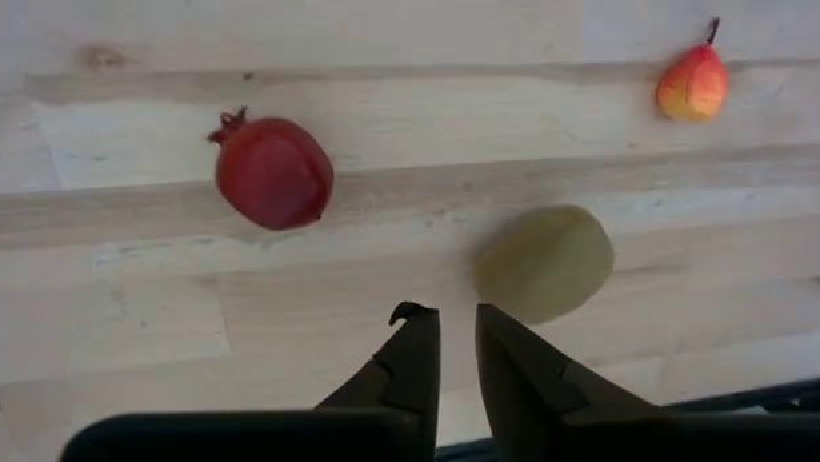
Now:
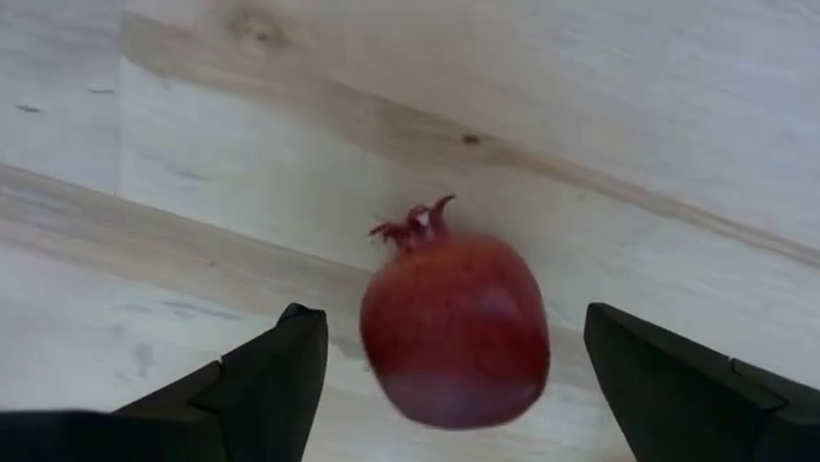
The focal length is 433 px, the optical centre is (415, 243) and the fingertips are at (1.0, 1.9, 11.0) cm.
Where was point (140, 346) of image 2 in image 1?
[115, 291]
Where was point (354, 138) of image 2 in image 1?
[185, 100]
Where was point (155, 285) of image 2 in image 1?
[110, 241]
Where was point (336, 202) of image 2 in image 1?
[191, 141]
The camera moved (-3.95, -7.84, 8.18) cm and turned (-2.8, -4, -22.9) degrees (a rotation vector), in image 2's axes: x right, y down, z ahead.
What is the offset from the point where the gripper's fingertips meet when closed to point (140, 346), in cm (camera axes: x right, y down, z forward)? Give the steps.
In image 1: (115, 291)
Lens distortion: small
Corrected for the turn = (115, 291) rotated by (2.8, 4, 22.9) degrees = (165, 159)
Disparity in y = 159 − 346 = -187 px
Pixels from centre = 159 − 243 = -84 px
Depth = (focal length × move down − pixels from centre × move ahead) ÷ disparity = (433 × (-7.84) − (-84) × 8.18) ÷ (-187) = (-3394.72 − (-687.12)) ÷ (-187) = -2707.6 ÷ (-187) = 14.5 cm
Right of the camera = (x − centre x) × depth ÷ focal length = (140 − 415) × 14.5 ÷ 433 = -9.2 cm
Down from the camera = (y − centre y) × depth ÷ focal length = (346 − 243) × 14.5 ÷ 433 = 3.4 cm
From the fingertips = (right, down, depth) − fingertips = (-9.2, 3.4, 14.5) − (1.0, 1.9, 11.0) = (-10.2, 1.5, 3.5) cm
Is that point where the fingertips would close? no
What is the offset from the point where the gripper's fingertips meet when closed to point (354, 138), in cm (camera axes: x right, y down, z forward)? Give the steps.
In image 1: (185, 100)
Lens distortion: small
Corrected for the turn = (185, 100) rotated by (2.8, 4, 22.9) degrees = (293, 9)
Disparity in y = 9 − 138 = -129 px
Pixels from centre = 9 − 243 = -234 px
Depth = (focal length × move down − pixels from centre × move ahead) ÷ disparity = (433 × (-7.84) − (-234) × 8.18) ÷ (-129) = (-3394.72 − (-1914.12)) ÷ (-129) = -1480.6 ÷ (-129) = 11.5 cm
Right of the camera = (x − centre x) × depth ÷ focal length = (354 − 415) × 11.5 ÷ 433 = -1.6 cm
Down from the camera = (y − centre y) × depth ÷ focal length = (138 − 243) × 11.5 ÷ 433 = -2.8 cm
From the fingertips = (right, down, depth) − fingertips = (-1.6, -2.8, 11.5) − (1.0, 1.9, 11.0) = (-2.6, -4.7, 0.5) cm
Is that point where the fingertips would close? no
